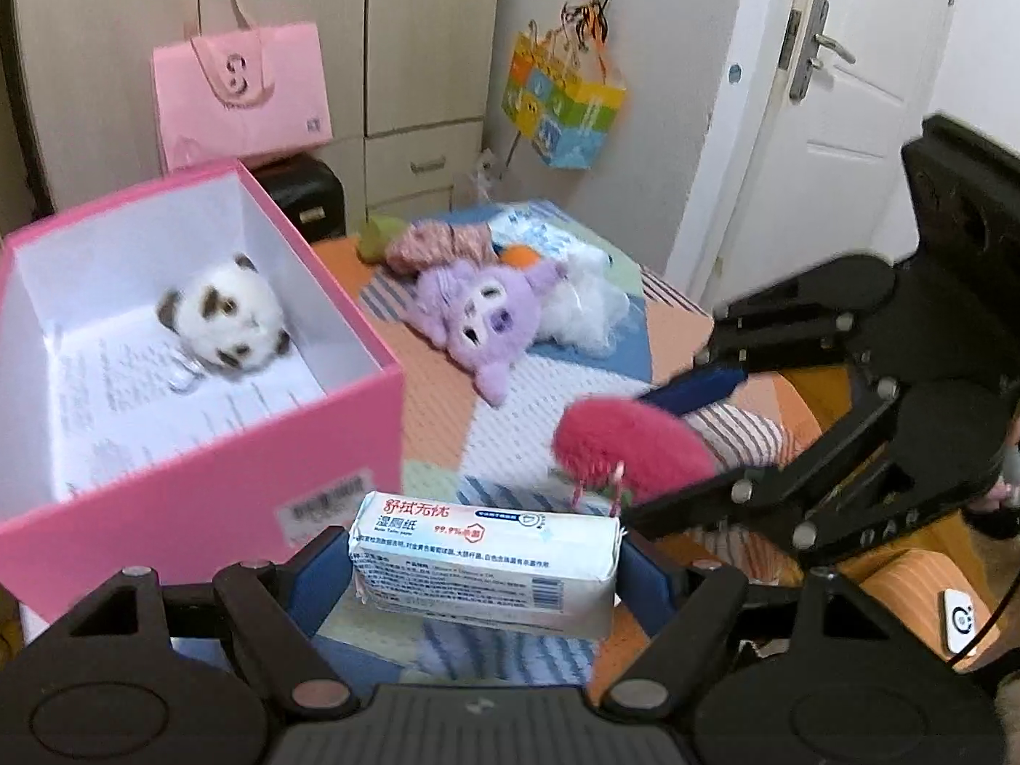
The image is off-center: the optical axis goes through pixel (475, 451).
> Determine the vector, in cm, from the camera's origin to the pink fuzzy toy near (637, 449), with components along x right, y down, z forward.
(5.8, 1.4, 18.8)
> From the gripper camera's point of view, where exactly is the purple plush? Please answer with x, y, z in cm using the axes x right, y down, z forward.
(0.5, -6.5, 36.7)
